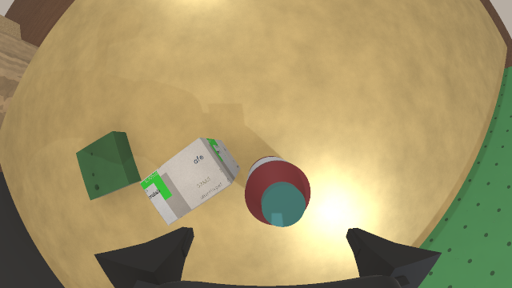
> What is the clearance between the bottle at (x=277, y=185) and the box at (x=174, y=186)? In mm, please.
10
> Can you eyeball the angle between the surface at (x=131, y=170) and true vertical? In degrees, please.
0
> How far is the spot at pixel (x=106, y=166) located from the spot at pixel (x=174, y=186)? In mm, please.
146
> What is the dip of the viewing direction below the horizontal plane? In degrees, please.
90
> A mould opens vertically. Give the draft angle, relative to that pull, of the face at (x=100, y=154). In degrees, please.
90
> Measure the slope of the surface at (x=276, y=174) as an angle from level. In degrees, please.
56
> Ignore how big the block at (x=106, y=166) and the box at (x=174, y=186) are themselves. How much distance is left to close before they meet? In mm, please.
63
